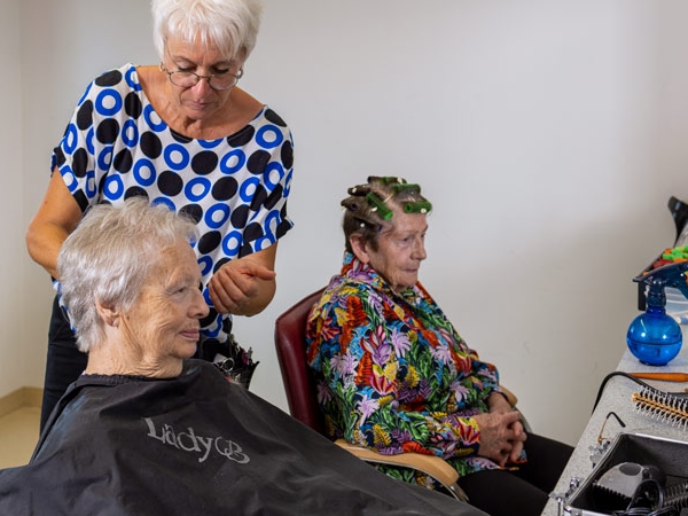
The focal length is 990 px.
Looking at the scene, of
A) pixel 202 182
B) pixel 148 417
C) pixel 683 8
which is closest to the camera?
pixel 148 417

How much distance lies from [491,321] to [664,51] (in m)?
1.11

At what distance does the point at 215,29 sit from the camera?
1.94 meters

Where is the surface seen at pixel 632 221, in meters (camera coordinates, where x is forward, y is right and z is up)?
(3.42, 1.00, 0.12)

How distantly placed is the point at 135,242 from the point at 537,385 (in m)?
2.26

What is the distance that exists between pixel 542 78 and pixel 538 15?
0.70 ft

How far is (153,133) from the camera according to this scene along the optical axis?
84.9 inches

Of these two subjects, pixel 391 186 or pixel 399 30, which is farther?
pixel 399 30

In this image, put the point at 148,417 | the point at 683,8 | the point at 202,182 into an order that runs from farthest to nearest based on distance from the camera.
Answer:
the point at 683,8, the point at 202,182, the point at 148,417

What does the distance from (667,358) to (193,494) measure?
1070 millimetres

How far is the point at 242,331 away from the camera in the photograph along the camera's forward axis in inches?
150

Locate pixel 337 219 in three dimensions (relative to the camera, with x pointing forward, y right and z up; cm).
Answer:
(370, -2, 14)

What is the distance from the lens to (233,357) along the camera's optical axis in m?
2.27

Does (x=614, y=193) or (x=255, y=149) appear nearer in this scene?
(x=255, y=149)

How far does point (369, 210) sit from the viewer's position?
94.9 inches

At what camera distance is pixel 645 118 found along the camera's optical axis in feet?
11.0

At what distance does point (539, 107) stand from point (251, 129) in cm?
153

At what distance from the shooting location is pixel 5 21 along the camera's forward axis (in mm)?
3730

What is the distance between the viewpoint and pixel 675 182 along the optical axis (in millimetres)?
3364

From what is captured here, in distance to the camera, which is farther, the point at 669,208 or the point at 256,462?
the point at 669,208

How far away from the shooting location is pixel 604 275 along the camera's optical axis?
349 centimetres

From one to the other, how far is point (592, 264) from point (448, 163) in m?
0.62

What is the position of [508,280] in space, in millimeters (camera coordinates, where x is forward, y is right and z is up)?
(3586, 595, -81)
